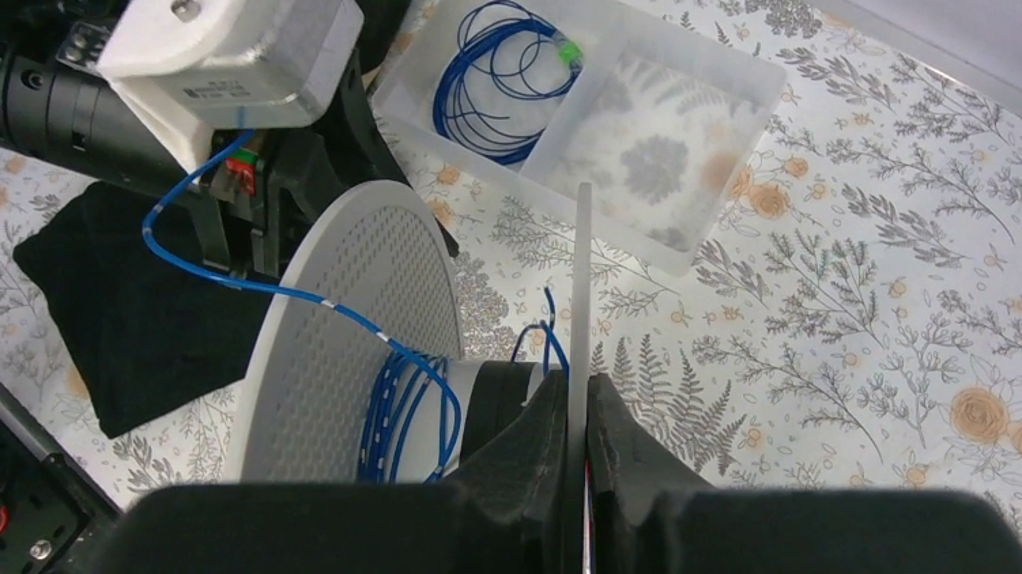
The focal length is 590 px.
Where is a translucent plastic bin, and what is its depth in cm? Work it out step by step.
Position in the image: (655, 124)
Edge pixels: (424, 28), (736, 175)
Span in pixels = √((736 − 424)² + (175 − 28)²) = 345 px
Real span ≈ 30.2 cm
Depth = focal length × real span ÷ span in pixels = 590 × 30.2 ÷ 345 = 51.6 cm
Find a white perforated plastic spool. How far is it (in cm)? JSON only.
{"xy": [370, 260], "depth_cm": 16.4}
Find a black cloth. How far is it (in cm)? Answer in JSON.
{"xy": [158, 328], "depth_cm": 48.7}
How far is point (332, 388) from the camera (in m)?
0.144
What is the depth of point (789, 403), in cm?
44.5
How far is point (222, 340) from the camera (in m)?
0.478
